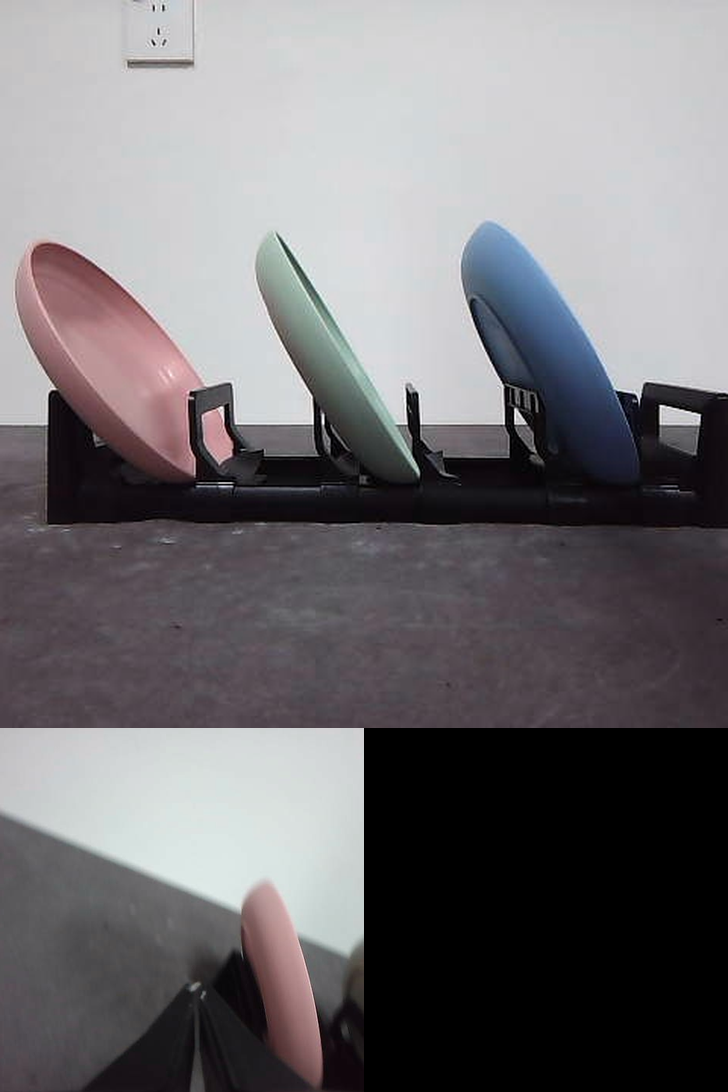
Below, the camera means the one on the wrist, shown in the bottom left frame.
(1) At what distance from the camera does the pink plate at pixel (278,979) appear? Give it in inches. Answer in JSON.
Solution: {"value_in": 10}
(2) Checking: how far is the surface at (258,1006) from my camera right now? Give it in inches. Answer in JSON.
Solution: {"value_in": 12}
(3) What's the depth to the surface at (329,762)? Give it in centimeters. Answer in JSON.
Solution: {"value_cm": 64}
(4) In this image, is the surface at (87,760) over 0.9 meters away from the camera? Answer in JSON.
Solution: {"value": false}
